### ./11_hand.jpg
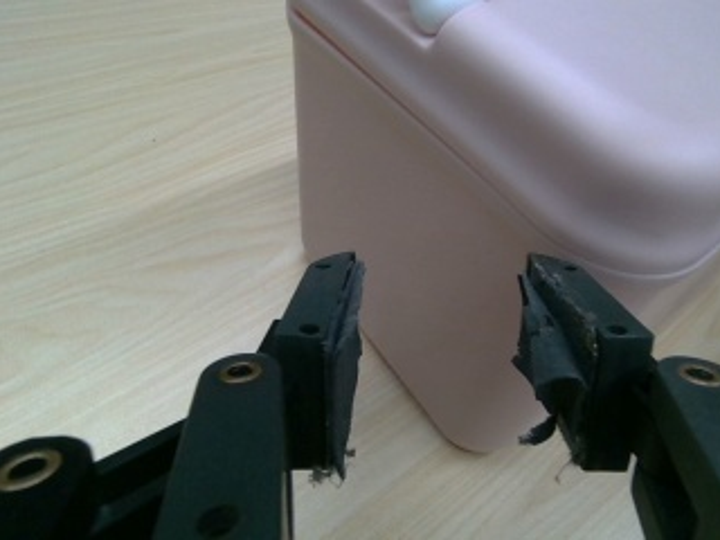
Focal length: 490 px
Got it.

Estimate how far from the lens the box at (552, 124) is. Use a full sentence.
The box at (552, 124) has a depth from the camera of 97 mm.
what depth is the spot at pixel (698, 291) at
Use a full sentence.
The spot at pixel (698, 291) appears at a camera distance of 263 mm.
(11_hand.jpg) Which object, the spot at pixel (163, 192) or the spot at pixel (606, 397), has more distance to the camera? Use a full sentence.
Of the spot at pixel (163, 192) and the spot at pixel (606, 397), the one with the larger depth is the spot at pixel (163, 192).
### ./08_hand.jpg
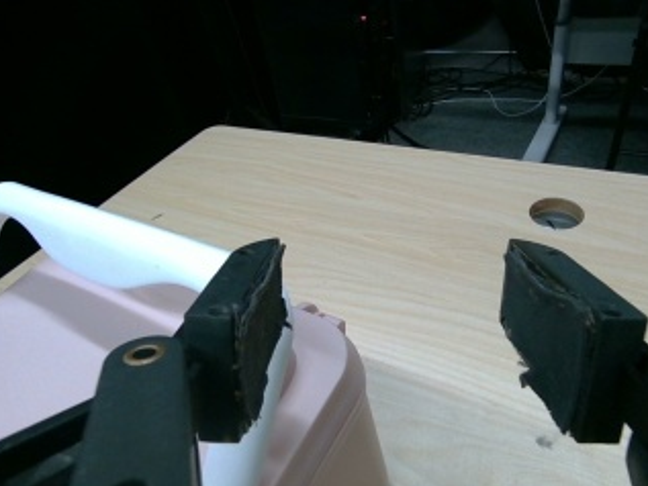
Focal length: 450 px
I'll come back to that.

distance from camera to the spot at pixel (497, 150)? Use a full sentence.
In this image, the depth of the spot at pixel (497, 150) is roughly 1585 mm.
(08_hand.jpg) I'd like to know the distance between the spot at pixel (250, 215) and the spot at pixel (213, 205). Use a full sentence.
Between the spot at pixel (250, 215) and the spot at pixel (213, 205), the distance is 60 mm.
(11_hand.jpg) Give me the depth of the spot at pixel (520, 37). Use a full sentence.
The camera depth at the spot at pixel (520, 37) is 103 mm.
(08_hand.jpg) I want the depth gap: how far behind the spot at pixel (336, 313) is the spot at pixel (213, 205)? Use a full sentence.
Relative to the spot at pixel (336, 313), the spot at pixel (213, 205) is further back by 167 mm.
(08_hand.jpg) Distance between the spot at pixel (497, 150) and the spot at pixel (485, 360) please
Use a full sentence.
The Euclidean distance from the spot at pixel (497, 150) to the spot at pixel (485, 360) measures 1432 mm.
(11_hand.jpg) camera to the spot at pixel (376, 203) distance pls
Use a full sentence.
Measured from the camera, the spot at pixel (376, 203) is 170 mm away.
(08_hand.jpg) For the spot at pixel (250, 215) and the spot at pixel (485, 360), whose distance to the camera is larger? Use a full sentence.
Comparing how far the spot at pixel (250, 215) and the spot at pixel (485, 360) are from the camera, the farther is the spot at pixel (250, 215).
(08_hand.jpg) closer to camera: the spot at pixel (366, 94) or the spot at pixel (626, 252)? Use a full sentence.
Of the spot at pixel (366, 94) and the spot at pixel (626, 252), the shallower in depth is the spot at pixel (626, 252).
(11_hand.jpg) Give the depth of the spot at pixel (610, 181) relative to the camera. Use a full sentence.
Seen from the camera, the spot at pixel (610, 181) lies at a depth of 93 mm.
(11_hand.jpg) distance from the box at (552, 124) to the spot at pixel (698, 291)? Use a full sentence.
The box at (552, 124) and the spot at pixel (698, 291) are 231 mm apart.
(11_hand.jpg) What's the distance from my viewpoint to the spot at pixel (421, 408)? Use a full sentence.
The spot at pixel (421, 408) sits 209 mm from the camera.
